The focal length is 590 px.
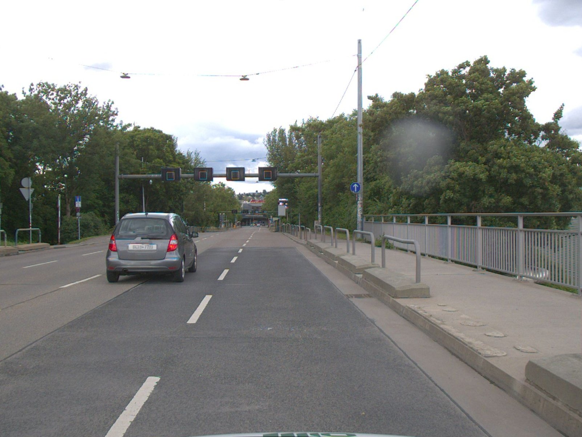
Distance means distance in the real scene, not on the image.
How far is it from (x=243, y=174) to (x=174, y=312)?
1917 inches

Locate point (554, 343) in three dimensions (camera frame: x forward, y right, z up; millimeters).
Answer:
(6225, 2764, -1249)

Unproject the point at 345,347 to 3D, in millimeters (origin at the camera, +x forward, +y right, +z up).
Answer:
(6888, 638, -1442)

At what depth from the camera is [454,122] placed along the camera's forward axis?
1101 inches

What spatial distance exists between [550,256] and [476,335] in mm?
4925

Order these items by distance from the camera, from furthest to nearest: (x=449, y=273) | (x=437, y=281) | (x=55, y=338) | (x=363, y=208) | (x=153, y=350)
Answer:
(x=363, y=208) → (x=449, y=273) → (x=437, y=281) → (x=55, y=338) → (x=153, y=350)

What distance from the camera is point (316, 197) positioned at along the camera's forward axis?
64768 mm

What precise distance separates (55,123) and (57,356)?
50.3m

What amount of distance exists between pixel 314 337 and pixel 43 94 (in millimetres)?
54977

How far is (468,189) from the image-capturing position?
22.8 meters

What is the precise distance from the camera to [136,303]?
1036 cm

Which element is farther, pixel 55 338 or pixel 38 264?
pixel 38 264

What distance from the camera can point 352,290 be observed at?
480 inches

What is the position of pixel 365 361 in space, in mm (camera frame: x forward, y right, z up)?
(6201, 776, -1431)

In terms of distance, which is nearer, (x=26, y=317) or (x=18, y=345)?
(x=18, y=345)

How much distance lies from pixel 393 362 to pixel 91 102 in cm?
5623

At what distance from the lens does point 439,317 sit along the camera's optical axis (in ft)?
26.0

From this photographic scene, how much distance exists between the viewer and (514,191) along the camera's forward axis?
2346 cm

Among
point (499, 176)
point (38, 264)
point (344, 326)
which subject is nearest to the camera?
point (344, 326)

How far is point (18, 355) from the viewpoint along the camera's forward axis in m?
6.37

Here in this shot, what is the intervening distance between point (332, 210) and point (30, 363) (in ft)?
172

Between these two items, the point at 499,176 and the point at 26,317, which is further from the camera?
the point at 499,176

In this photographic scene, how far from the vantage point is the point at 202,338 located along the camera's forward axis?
7.32 m
